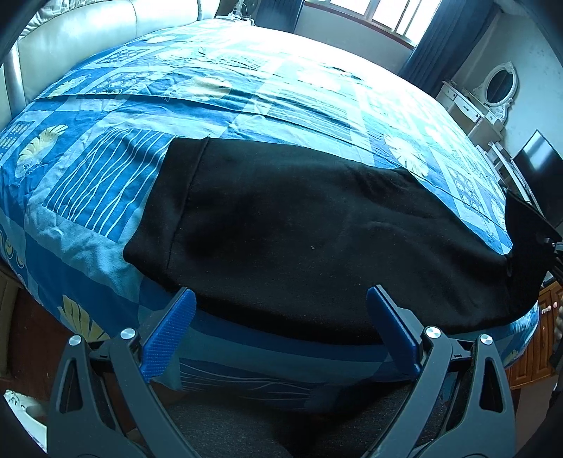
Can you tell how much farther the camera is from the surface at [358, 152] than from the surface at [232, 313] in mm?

170 millimeters.

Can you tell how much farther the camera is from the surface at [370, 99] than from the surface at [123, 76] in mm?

191 millimeters.

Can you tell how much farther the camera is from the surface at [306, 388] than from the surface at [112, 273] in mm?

50 millimeters.

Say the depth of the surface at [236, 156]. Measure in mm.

194 millimeters.

